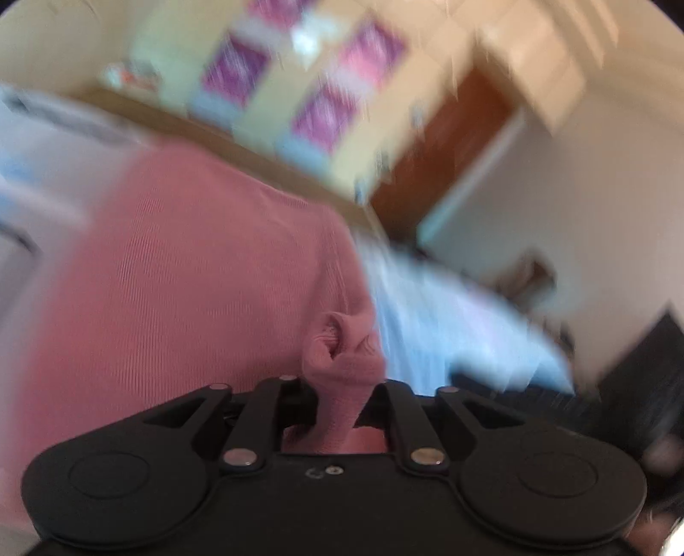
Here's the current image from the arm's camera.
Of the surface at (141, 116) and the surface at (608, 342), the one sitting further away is the surface at (608, 342).
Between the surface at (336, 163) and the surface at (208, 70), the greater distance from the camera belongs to the surface at (336, 163).
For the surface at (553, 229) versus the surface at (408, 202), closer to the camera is the surface at (553, 229).
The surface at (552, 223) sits 7.5 feet from the camera.
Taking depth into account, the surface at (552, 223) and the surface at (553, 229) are 0.2 feet apart.
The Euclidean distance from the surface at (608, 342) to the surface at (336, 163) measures 8.4 feet.
